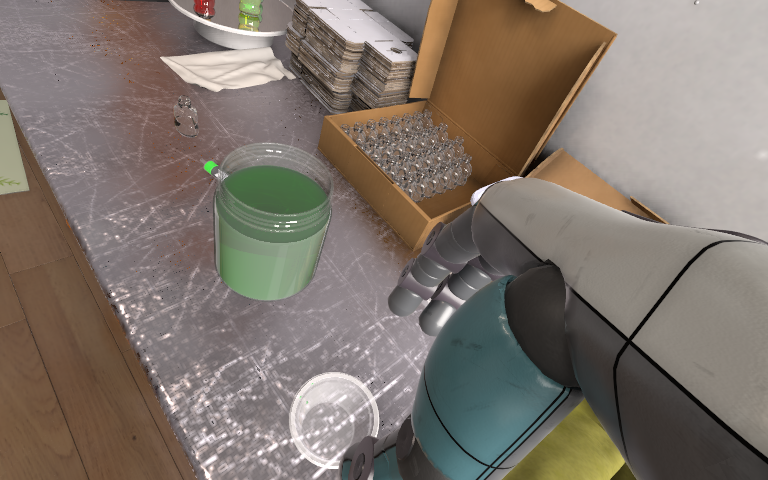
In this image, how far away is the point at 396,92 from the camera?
562 mm

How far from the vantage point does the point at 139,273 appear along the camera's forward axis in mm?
327

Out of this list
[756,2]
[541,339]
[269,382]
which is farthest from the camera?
[756,2]

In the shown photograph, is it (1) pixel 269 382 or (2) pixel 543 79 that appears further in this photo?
(2) pixel 543 79

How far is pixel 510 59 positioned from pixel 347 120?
0.216 metres

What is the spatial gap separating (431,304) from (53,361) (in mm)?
1087

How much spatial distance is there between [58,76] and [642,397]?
0.627 metres

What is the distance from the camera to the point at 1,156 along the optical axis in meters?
1.233

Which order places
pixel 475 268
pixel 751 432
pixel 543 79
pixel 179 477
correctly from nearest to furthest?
pixel 751 432 → pixel 475 268 → pixel 543 79 → pixel 179 477

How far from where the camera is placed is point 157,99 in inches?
19.11

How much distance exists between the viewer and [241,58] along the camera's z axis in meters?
0.609

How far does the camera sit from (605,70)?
0.432 metres

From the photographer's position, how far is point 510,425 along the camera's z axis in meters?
0.093

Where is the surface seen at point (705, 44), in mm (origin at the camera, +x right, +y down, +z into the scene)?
(308, -187, 367)

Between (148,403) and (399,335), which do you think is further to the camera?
(148,403)

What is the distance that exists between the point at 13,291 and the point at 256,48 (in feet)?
3.091

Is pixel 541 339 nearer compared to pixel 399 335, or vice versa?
pixel 541 339

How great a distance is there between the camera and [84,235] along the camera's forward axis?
335 mm

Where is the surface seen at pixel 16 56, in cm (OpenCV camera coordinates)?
(-44.2, -22.1, 46.0)

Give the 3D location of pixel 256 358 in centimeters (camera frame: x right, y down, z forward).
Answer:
(-10.3, 9.6, 31.0)

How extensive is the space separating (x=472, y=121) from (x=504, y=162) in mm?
75

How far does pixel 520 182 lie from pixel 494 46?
0.405 metres

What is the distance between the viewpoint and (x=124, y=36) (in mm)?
556
